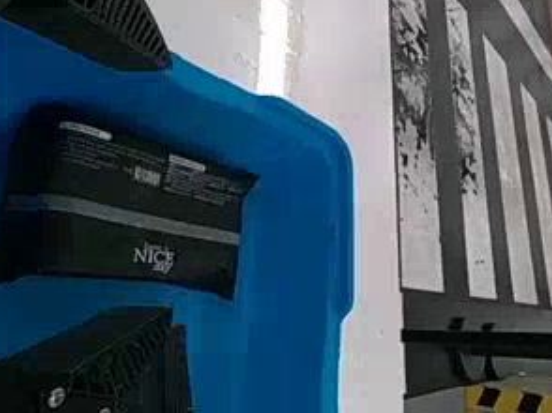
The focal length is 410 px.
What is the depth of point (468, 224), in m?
2.492
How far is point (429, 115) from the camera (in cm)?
237.1
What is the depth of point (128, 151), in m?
0.221
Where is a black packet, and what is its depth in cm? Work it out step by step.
Pixel: (121, 207)
Endpoints: (6, 189), (240, 235)
Size in the image = √((240 - 6)² + (235 - 189)²) = 238 px
Real size ≈ 12.8 cm
Depth = focal length · real size / size in the image = 410 · 12.8 / 238 = 22.1 cm
